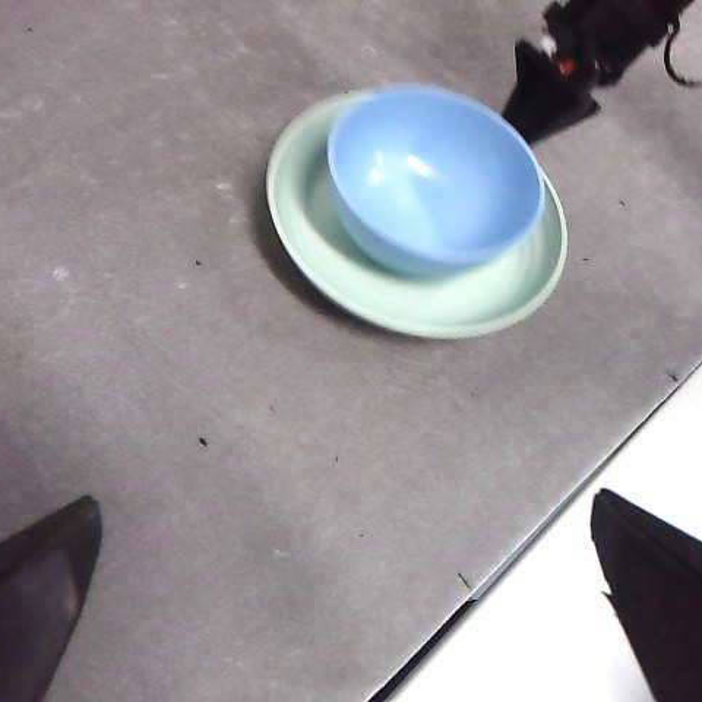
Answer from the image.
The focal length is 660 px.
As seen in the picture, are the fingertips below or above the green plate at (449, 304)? Below.
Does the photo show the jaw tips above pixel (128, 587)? Yes.
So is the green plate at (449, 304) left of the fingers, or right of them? Right.
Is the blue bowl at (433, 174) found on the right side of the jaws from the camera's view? Yes.
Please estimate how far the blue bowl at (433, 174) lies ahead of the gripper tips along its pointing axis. 38.5 cm.
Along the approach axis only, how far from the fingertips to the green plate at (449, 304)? 31.9 cm.
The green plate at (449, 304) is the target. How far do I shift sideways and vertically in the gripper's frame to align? 6.6 cm to the right, 5.4 cm down.
